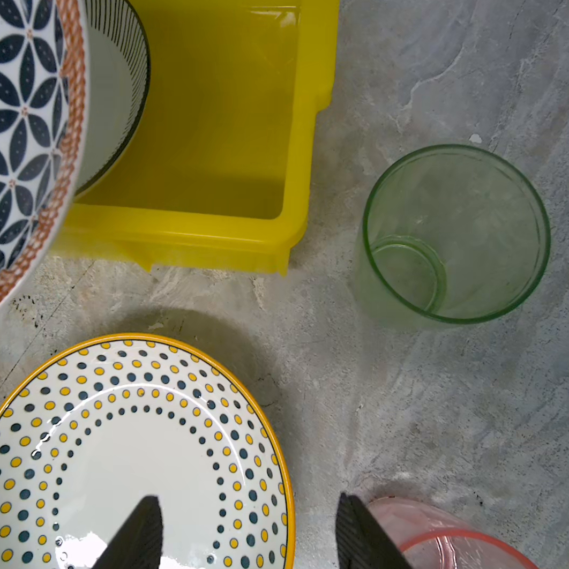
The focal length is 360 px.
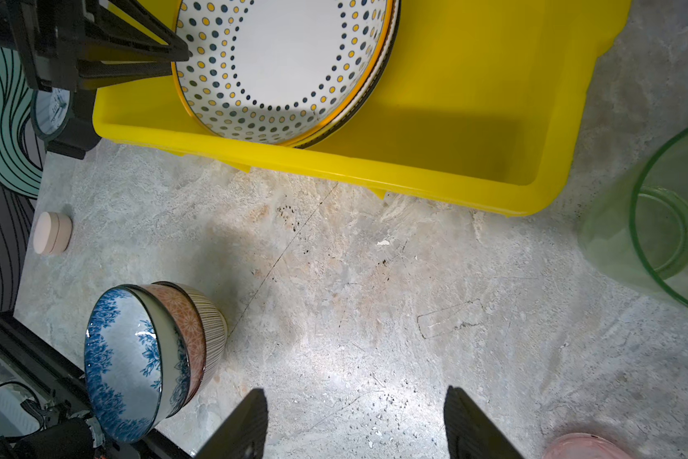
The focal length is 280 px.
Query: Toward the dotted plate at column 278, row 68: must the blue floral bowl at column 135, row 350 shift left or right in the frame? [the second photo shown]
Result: Right
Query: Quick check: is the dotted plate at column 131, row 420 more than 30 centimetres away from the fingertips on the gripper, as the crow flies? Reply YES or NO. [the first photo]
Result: NO
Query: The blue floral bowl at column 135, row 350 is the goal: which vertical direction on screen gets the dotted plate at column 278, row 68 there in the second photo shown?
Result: Down
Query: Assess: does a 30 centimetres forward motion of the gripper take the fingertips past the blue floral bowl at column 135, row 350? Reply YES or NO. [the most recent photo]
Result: YES
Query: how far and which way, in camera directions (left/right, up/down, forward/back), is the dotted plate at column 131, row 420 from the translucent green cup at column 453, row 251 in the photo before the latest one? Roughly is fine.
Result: 22 centimetres left, 11 centimetres down, 1 centimetre forward
